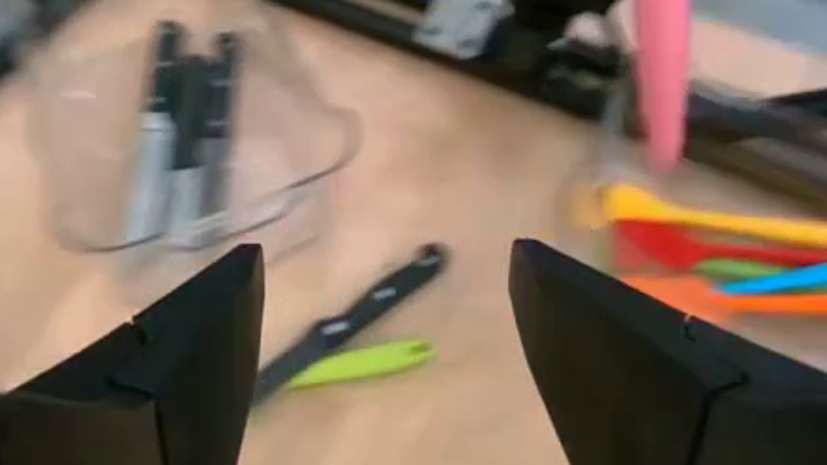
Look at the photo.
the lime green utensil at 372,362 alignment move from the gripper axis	1.7 centimetres right, then 18.5 centimetres down
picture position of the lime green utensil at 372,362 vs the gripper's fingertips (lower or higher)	lower
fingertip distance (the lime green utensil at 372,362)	27.5 centimetres
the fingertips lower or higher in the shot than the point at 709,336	higher
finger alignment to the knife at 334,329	0.6 centimetres left, then 16.8 centimetres down
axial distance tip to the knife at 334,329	21.2 centimetres
